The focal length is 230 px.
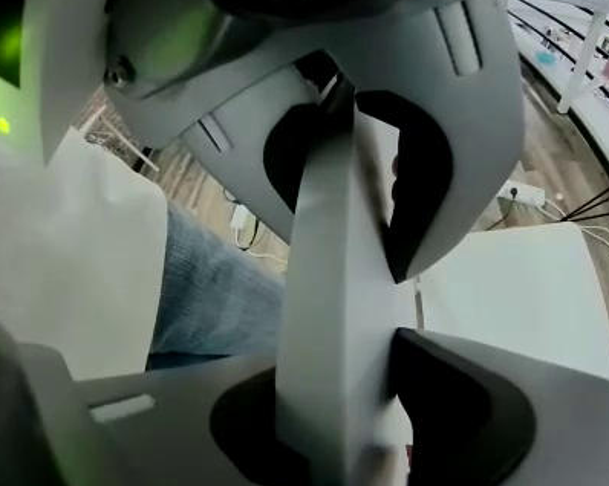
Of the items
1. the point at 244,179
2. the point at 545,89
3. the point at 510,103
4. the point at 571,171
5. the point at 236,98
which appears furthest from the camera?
the point at 545,89

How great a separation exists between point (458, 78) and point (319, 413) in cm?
8.1

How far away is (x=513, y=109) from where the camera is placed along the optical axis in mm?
38

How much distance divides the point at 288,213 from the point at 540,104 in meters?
1.755

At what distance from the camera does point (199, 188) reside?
157.9 cm

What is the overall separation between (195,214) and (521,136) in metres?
1.633

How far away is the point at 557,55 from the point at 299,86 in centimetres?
220.9

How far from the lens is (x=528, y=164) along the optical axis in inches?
28.31

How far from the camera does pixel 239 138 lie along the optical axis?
75 millimetres

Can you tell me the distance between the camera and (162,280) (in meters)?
0.220

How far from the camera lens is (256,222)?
1.226 meters

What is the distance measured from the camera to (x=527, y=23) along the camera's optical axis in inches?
30.66

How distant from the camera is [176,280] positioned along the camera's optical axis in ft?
0.756

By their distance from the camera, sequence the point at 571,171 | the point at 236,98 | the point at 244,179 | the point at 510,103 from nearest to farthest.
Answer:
1. the point at 510,103
2. the point at 236,98
3. the point at 244,179
4. the point at 571,171

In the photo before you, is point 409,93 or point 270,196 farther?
point 270,196

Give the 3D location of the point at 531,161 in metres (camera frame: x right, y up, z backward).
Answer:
(1.073, 0.383, -0.714)

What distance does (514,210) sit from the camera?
0.690 meters

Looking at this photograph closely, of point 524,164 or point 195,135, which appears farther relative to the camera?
point 524,164

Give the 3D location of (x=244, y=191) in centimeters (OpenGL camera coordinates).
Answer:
(-2.5, 2.0, -9.4)

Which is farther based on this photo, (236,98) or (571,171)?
(571,171)

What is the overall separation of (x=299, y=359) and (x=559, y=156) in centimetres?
143.8

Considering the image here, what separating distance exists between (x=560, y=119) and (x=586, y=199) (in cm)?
59.6

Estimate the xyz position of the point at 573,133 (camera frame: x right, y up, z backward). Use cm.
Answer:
(142.8, 58.3, -61.7)
